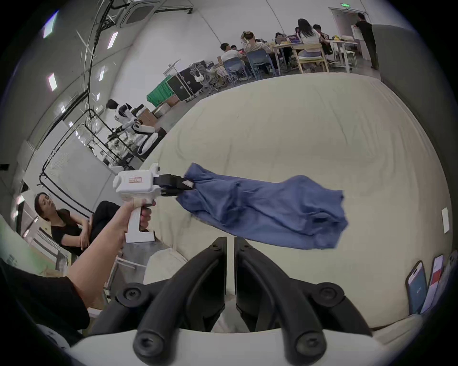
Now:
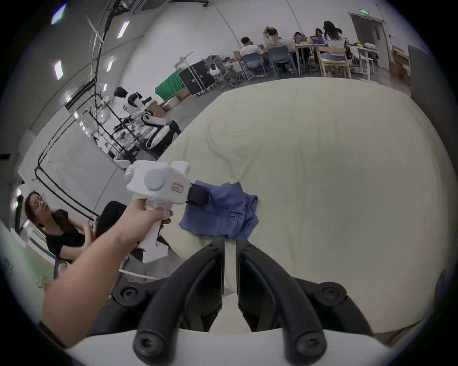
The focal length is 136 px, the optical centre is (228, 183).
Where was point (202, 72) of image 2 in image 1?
[189, 79]
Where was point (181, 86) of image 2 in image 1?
[171, 93]
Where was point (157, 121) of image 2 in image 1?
[147, 129]
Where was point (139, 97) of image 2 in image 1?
[128, 108]
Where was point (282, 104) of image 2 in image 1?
[235, 108]
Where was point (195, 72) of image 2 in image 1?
[183, 79]
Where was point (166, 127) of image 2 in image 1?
[155, 134]
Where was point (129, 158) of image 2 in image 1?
[123, 164]
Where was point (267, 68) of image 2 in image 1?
[248, 71]
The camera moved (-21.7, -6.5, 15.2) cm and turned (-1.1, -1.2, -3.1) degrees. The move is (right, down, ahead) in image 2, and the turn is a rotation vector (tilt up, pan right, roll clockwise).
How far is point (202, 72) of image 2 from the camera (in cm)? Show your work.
Match in image 1: (189, 79)
Lens distortion: too large to triangulate
Estimated depth ≈ 398.2 cm
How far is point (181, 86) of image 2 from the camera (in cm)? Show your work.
Match in image 1: (171, 93)
Lens distortion: too large to triangulate
Estimated depth ≈ 640.2 cm
